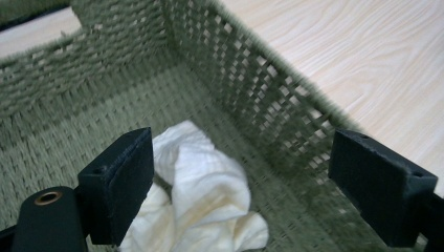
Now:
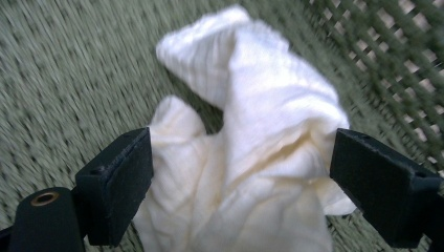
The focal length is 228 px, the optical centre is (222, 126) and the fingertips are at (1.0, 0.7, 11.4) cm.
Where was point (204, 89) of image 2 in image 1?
[167, 176]
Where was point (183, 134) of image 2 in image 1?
[156, 205]
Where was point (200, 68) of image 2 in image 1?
[163, 165]
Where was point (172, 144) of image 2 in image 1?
[149, 212]
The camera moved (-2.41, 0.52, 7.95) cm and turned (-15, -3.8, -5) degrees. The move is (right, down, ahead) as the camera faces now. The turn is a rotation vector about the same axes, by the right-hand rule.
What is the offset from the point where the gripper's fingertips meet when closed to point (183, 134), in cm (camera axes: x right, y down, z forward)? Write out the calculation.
In image 1: (156, 205)
Lens distortion: small
Corrected for the turn = (156, 205) rotated by (15, 3.8, 5) degrees = (171, 137)
Disparity in x = 171 - 183 = -12 px
Pixels from centre = 171 - 222 = -51 px
Depth = (focal length × move right - pixels from centre × move ahead) / disparity = (228 × (-2.41) - (-51) × 7.95) / (-12) = (-549.48 - (-405.45)) / (-12) = -144.03 / (-12) = 12.0 cm
Right of the camera = (x - centre x) × depth / focal length = (183 - 222) × 12.0 / 228 = -2.1 cm
Down from the camera = (y - centre y) × depth / focal length = (134 - 126) × 12.0 / 228 = 0.4 cm
Offset = (right, down, depth) - fingertips = (-2.1, 0.4, 12.0) - (1.0, 0.7, 11.4) = (-3.1, -0.3, 0.6) cm
Would closing now pinch that exact spot? maybe
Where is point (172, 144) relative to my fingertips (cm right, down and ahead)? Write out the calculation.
In image 1: (149, 212)
Lens distortion: small
Corrected for the turn = (149, 212) rotated by (15, 3.8, 5) degrees = (165, 142)
Disparity in x = 165 - 172 = -7 px, too small to triangulate
Depth by eye ≈ 11.4 cm
Right of the camera = (x - centre x) × depth / focal length = (172 - 222) × 11.4 / 228 = -2.5 cm
Down from the camera = (y - centre y) × depth / focal length = (144 - 126) × 11.4 / 228 = 0.9 cm
Offset = (right, down, depth) - fingertips = (-2.5, 0.9, 11.4) - (1.0, 0.7, 11.4) = (-3.5, 0.2, 0.0) cm
Would closing now pinch that exact spot? maybe
